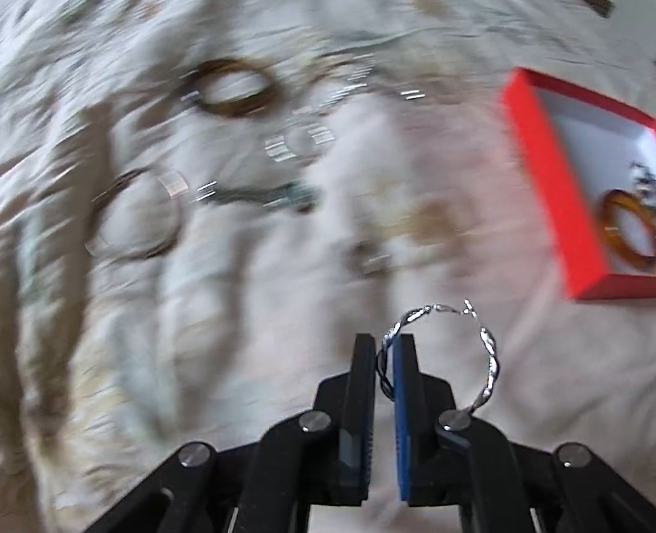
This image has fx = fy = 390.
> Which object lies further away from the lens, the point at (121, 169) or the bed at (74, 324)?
The point at (121, 169) is farther.
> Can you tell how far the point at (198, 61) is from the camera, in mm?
I'd estimate 294 millimetres.
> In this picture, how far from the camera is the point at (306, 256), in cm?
22.2 centimetres, roughly.
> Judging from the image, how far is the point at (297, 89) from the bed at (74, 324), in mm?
~241 millimetres
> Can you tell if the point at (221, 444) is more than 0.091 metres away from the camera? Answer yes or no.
Yes.
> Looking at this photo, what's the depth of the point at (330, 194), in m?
0.245 metres from the camera.
